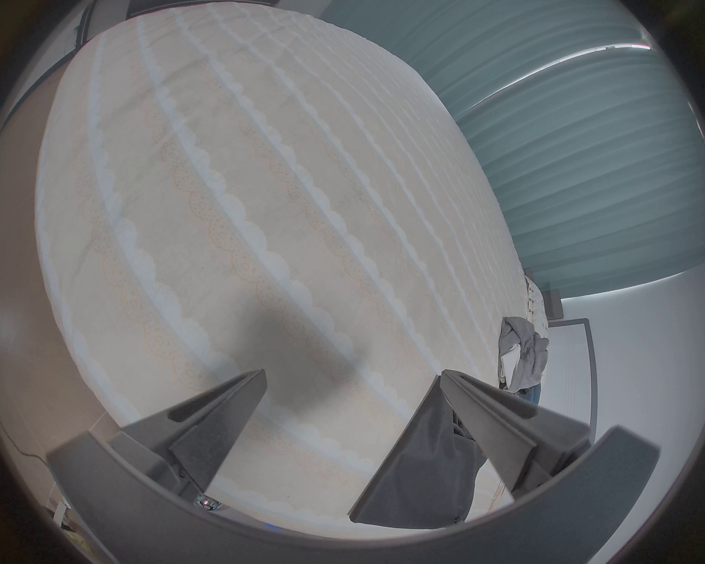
Query: How far off is the spot at (242, 124) from whoever took this picture? Round it. Don't use digits.
Result: Fourteen centimetres.
Query: Tell me the distance between the camera and the spot at (320, 421). Round it. Don't use digits.
Result: Fourteen centimetres.
Query: What's the camera-distance offset of the spot at (438, 370) beyond the spot at (319, 232)? Round it. Don't use digits.
Result: Seven centimetres.
Query: Is the spot at (435, 244) located more distant from the camera compared to the spot at (391, 204)? (yes/no)
Result: Yes.
Query: Determine whether the spot at (430, 284) is positioned at a distance of less than 50 centimetres from the camera. (yes/no)
Result: Yes.
Query: I want to know how far the spot at (430, 284) is from the spot at (435, 244). Round it. Don't use digits.
Result: Seven centimetres.
